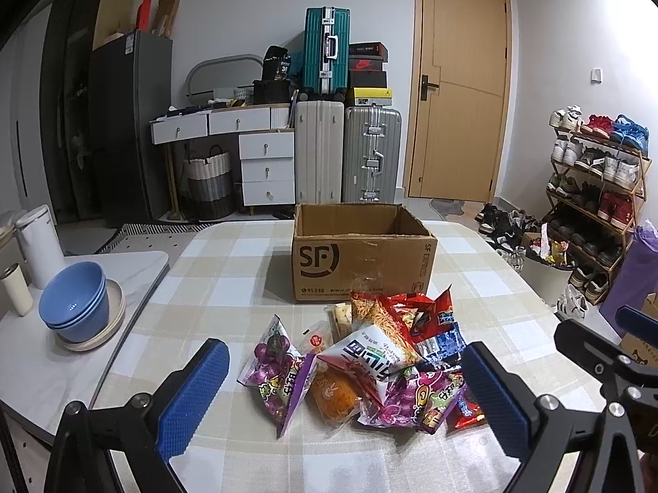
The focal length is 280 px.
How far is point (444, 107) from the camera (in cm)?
262.7
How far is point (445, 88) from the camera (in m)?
2.515
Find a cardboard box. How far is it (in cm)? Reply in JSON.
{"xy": [371, 247], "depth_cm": 49.5}
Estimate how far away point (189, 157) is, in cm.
221.7
